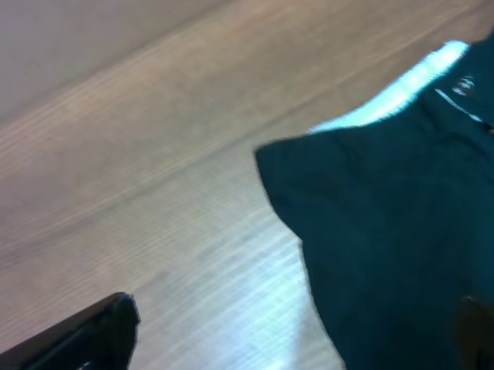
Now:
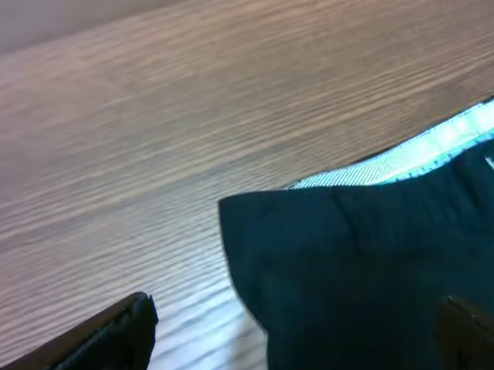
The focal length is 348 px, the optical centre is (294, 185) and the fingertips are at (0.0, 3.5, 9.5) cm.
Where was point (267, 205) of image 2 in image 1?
[286, 149]
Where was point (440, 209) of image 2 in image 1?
[409, 132]
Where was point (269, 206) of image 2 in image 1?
[288, 150]
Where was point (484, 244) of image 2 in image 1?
[442, 151]
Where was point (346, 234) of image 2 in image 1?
[344, 160]
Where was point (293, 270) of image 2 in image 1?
[310, 187]
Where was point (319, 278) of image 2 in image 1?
[328, 191]
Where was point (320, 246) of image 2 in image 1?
[326, 170]
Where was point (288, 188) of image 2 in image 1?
[302, 136]
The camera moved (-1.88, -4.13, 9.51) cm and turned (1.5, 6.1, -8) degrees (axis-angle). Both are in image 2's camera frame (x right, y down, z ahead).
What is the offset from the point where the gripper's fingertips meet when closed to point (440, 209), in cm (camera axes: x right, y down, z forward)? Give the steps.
Match in image 1: (409, 132)
Lens distortion: small
Without the rotation = (409, 132) rotated by (-1.5, -6.1, 8) degrees = (374, 156)
Shift in x = 374 - 440 = -66 px
Pixels from centre = 374 - 294 = 80 px
Depth = (focal length · move right - pixels from centre · move ahead) / shift = (348 · (-1.88) - 80 · 9.51) / (-66) = (-654.24 - 760.8) / (-66) = -1415.04 / (-66) = 21.4 cm
Right of the camera = (x - centre x) · depth / focal length = (440 - 294) · 21.4 / 348 = 9.0 cm
Down from the camera = (y - centre y) · depth / focal length = (209 - 185) · 21.4 / 348 = 1.5 cm
From the fingertips = (right, down, depth) - fingertips = (9.0, 1.5, 21.4) - (0.0, 3.5, 9.5) = (9.0, -2.0, 11.9) cm
Between the fingers? no
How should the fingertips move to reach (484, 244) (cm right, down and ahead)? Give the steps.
Match in image 1: (442, 151)
Lens distortion: small
Without the rotation = (442, 151) rotated by (-1.5, -6.1, 8) degrees = (402, 179)
Shift in x = 402 - 484 = -82 px
Pixels from centre = 402 - 294 = 108 px
Depth = (focal length · move right - pixels from centre · move ahead) / shift = (348 · (-1.88) - 108 · 9.51) / (-82) = (-654.24 - 1027.08) / (-82) = -1681.32 / (-82) = 20.5 cm
Right of the camera = (x - centre x) · depth / focal length = (484 - 294) · 20.5 / 348 = 11.2 cm
Down from the camera = (y - centre y) · depth / focal length = (244 - 185) · 20.5 / 348 = 3.5 cm
From the fingertips = (right, down, depth) - fingertips = (11.2, 3.5, 20.5) - (0.0, 3.5, 9.5) = (11.2, 0.0, 11.0) cm
Between the fingers? no
